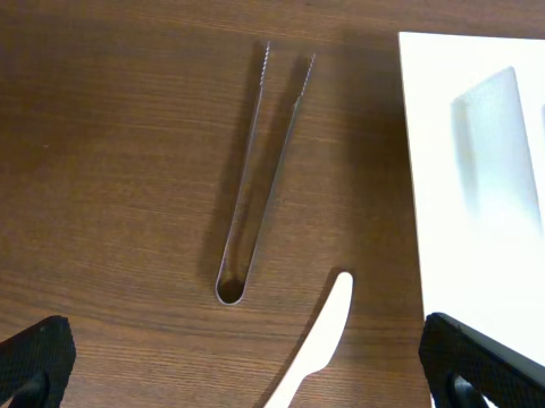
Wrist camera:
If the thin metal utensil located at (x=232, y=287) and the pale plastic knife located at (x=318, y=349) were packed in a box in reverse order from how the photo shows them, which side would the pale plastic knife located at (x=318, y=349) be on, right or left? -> Left.
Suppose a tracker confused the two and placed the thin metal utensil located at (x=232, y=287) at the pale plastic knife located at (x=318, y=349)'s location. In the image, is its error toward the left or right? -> Right.
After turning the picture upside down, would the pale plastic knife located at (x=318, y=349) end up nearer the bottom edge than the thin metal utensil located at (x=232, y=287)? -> No.
